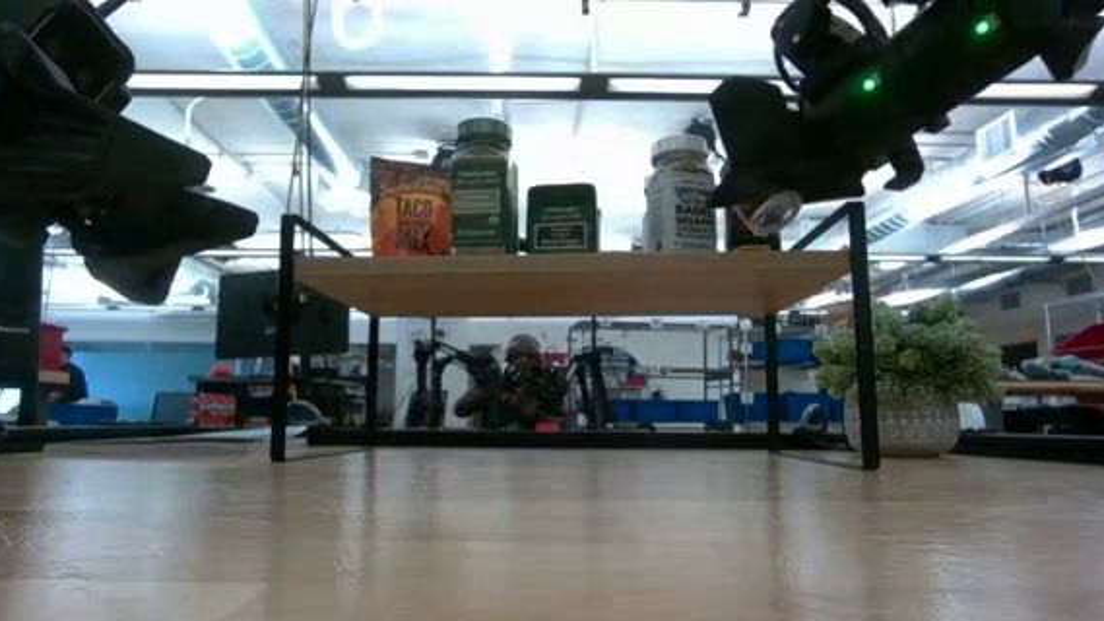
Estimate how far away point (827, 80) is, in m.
0.40
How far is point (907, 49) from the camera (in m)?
0.35
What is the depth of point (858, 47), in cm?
38.2
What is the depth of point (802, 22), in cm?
39.3
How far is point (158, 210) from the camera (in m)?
0.30
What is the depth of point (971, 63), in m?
0.34
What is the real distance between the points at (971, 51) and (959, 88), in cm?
2.1
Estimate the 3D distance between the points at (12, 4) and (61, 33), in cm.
1.8
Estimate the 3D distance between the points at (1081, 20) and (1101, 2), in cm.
4.7
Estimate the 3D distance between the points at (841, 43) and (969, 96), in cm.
8.1
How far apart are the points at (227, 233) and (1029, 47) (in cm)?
40.7
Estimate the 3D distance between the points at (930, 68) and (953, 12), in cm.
2.7
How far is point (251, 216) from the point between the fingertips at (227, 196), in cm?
2.2
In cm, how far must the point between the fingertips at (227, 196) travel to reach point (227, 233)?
2.4
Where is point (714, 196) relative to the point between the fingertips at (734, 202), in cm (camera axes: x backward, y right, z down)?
1.4, -2.0, -0.1
